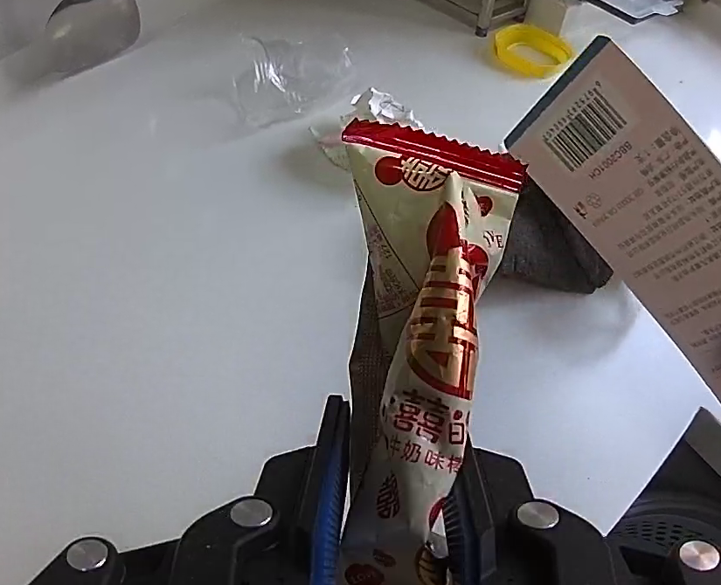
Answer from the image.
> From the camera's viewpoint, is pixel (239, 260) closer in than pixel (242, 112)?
yes
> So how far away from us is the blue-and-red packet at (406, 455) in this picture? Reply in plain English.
There isn't a blue-and-red packet in this view.
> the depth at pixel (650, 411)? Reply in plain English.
0.27 meters.
